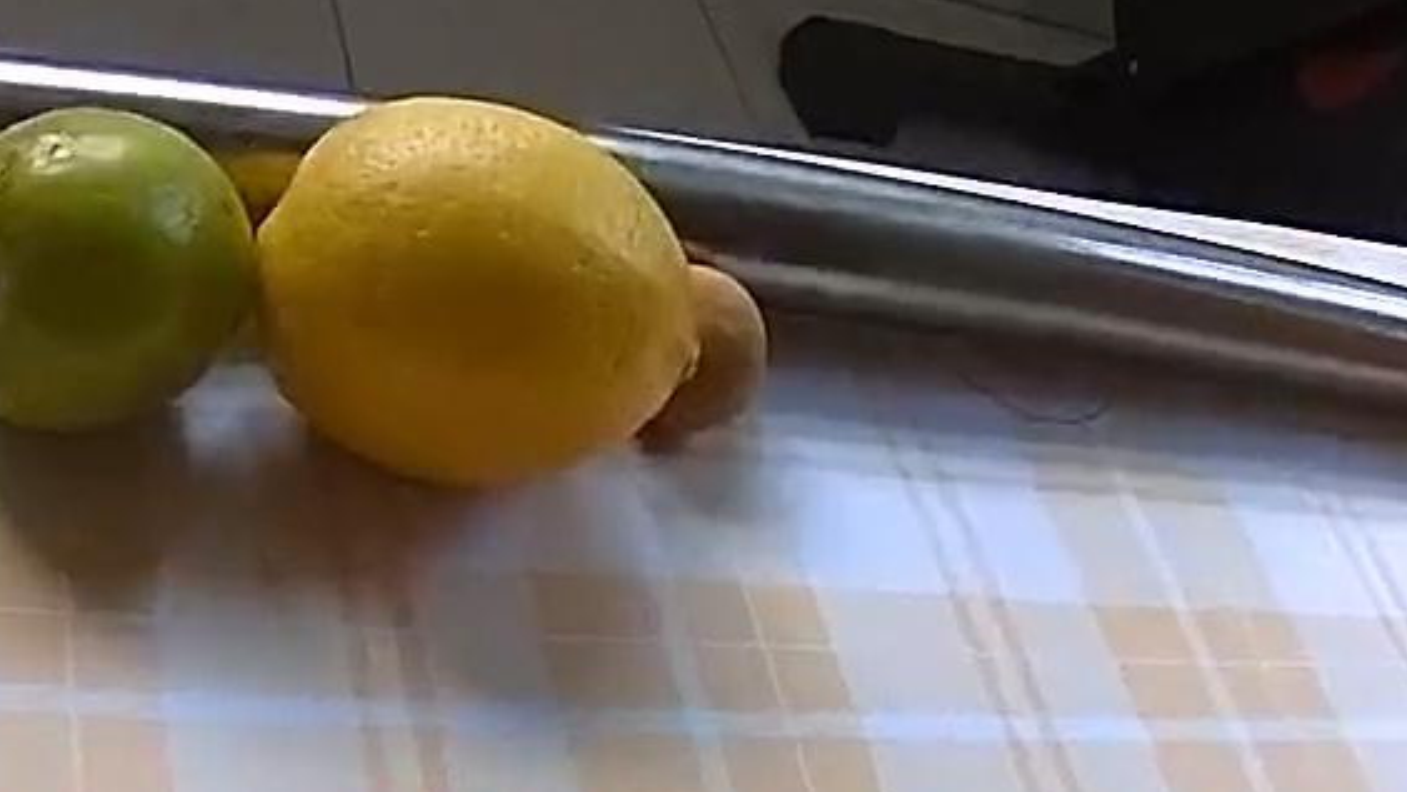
Which image direction, right or left, takes a centred tool away from the lemon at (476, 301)?

right

Would the lemon be right of centre in a horizontally flipped copy of this image?

yes

